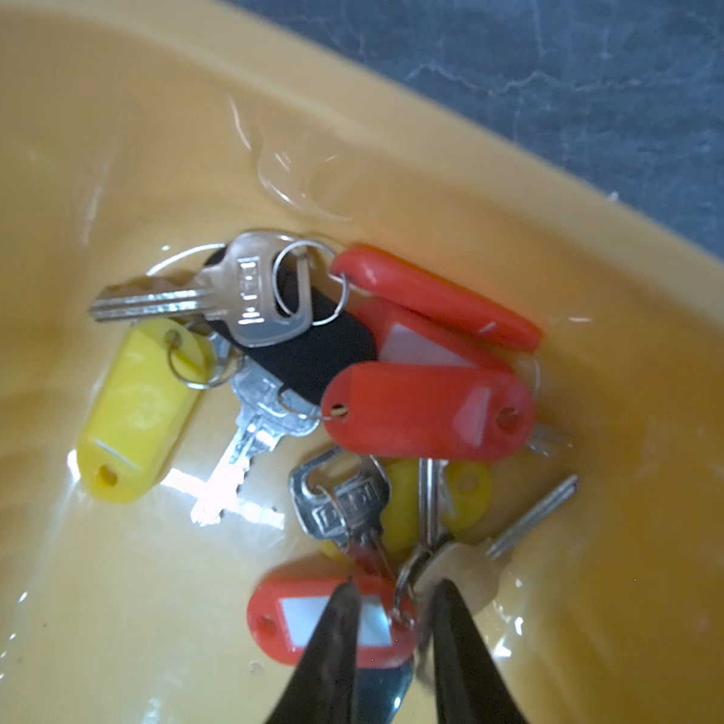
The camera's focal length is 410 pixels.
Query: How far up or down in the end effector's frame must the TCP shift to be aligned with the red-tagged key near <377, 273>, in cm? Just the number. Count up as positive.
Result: 6.4
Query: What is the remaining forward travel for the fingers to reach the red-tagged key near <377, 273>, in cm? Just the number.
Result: 2.7
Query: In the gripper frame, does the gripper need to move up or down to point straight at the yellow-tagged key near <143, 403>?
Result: up
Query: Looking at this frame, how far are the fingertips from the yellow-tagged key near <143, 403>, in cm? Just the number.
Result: 7.4
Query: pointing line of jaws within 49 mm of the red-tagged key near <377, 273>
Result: No
